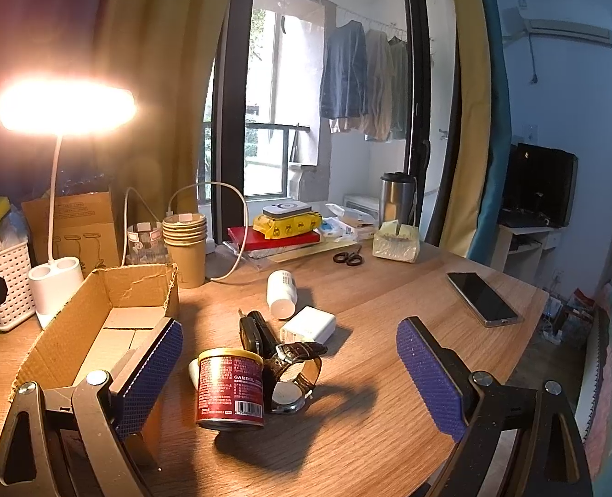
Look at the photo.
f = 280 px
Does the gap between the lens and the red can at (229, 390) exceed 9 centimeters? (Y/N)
Y
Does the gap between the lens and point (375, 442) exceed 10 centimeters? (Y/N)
Y
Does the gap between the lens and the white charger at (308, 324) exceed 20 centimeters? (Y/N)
Y
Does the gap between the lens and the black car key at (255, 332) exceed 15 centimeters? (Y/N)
Y
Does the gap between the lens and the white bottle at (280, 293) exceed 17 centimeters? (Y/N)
Y
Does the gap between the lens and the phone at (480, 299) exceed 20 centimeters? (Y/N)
Y
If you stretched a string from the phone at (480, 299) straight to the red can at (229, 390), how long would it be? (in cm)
roughly 41.0 centimeters
